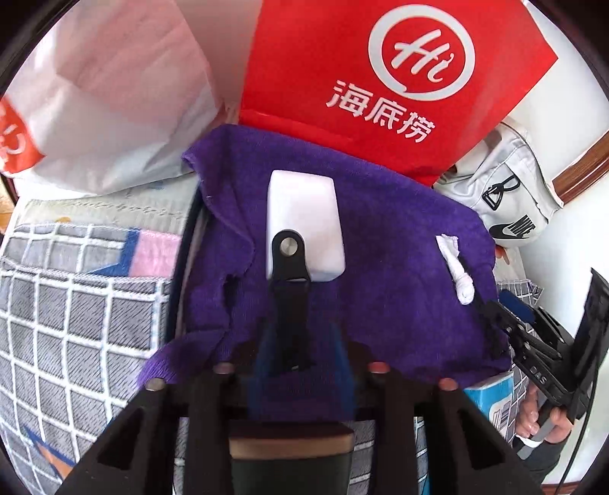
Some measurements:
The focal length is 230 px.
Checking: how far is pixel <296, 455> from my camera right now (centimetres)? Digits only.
8.2
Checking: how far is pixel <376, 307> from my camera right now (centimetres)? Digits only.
18.5
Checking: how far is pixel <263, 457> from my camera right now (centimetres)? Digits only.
7.7
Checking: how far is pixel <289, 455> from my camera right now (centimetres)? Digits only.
8.1
